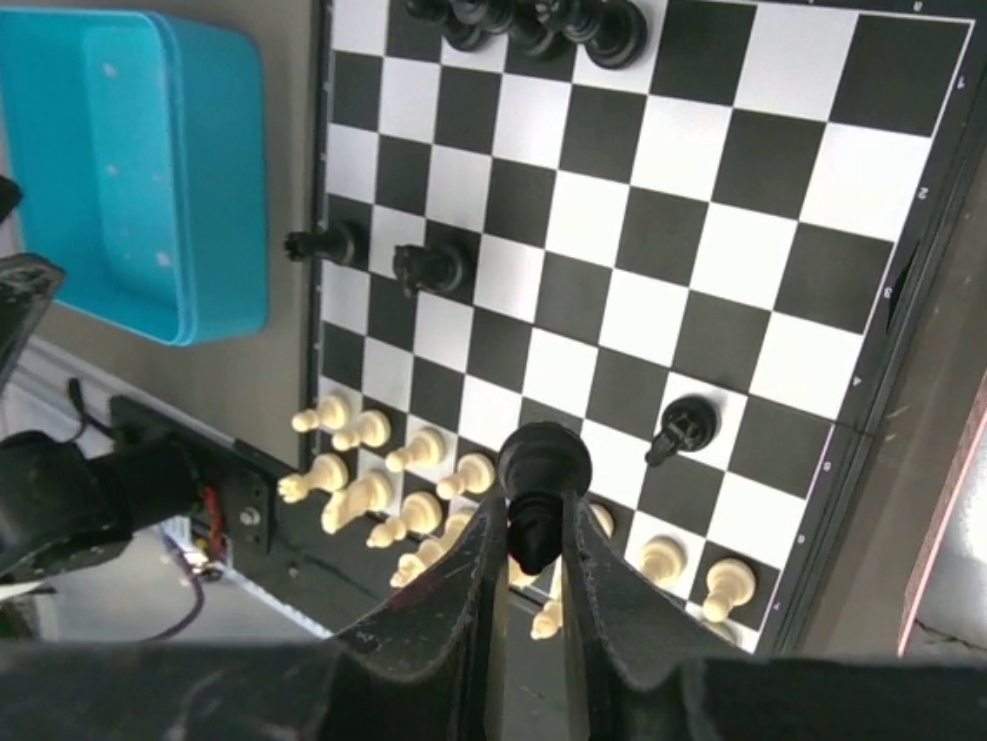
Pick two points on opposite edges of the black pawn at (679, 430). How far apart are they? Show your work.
True size ≈ 2.3 cm
Edges: (669, 403), (687, 451)
Apparent size = sqrt((687 - 669)^2 + (451 - 403)^2) = 51 px
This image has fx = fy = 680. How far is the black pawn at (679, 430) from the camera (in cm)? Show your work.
Distance = focal length * true size / apparent size = 680 * 2.3 / 51 = 30.7 cm
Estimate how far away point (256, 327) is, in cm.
45.3
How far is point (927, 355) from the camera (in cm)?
26.5
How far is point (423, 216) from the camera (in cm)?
34.3
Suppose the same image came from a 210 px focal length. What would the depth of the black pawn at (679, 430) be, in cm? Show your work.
Distance = focal length * true size / apparent size = 210 * 2.3 / 51 = 9.5 cm
